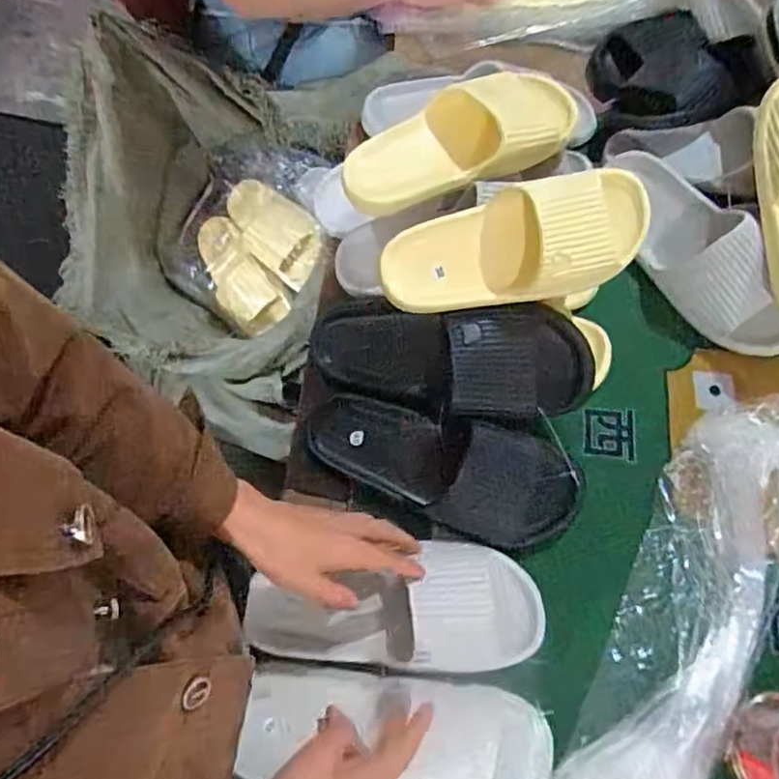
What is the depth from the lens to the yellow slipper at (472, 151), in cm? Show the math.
Edges: (343, 178), (575, 102)
Real span parallel to the image plane ~ 24.3 cm
Apparent span = sqrt((575 - 343)**2 + (178 - 102)**2) = 244 px
Focal length ~ 610 px
Distance = focal length * real span / apparent span = 610 * 24.3 / 244 = 60.8 cm
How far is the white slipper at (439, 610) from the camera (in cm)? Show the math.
Edges: (246, 597), (545, 612)
Real span parallel to the image plane ~ 26.6 cm
Apparent span = sqrt((545 - 246)**2 + (612 - 597)**2) = 299 px
Distance = focal length * real span / apparent span = 610 * 26.6 / 299 = 54.3 cm
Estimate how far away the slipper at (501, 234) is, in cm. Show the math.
Edges: (379, 269), (650, 222)
Real span parallel to the image plane ~ 25.0 cm
Apparent span = sqrt((650 - 379)**2 + (269 - 222)**2) = 275 px
Distance = focal length * real span / apparent span = 610 * 25.0 / 275 = 55.5 cm
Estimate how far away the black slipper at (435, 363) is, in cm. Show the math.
Edges: (310, 354), (595, 363)
Real span parallel to the image plane ~ 28.2 cm
Apparent span = sqrt((595 - 310)**2 + (363 - 354)**2) = 285 px
Distance = focal length * real span / apparent span = 610 * 28.2 / 285 = 60.4 cm
